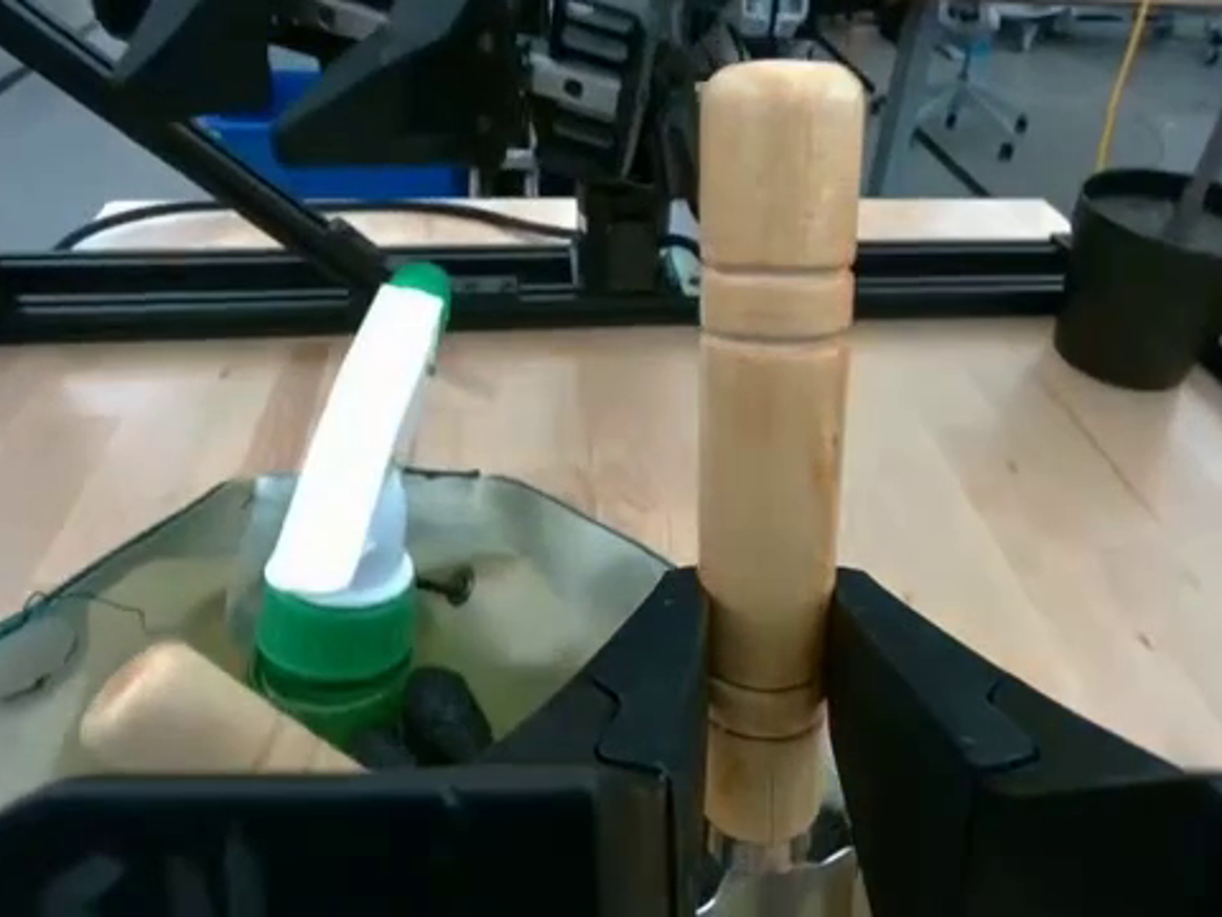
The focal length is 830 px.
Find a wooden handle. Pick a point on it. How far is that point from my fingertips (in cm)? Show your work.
Where the fingertips would meet: pixel (759, 609), depth ~ 10.9 cm
Wooden handle: pixel (785, 105), depth ~ 8.3 cm
Ahead = object depth - fingertip depth = 8.3 - 10.9 = -2.6 cm
Right of the fingertips ~ 0.0 cm
Down from the fingertips ~ -5.5 cm
Distance = sqrt(ahead**2 + right**2 + down**2) = sqrt((-2.6)**2 + 0.0**2 + (-5.5)**2) = 6.1 cm
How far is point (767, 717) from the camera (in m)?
0.100
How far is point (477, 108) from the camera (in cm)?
25.0
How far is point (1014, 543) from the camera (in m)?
0.393
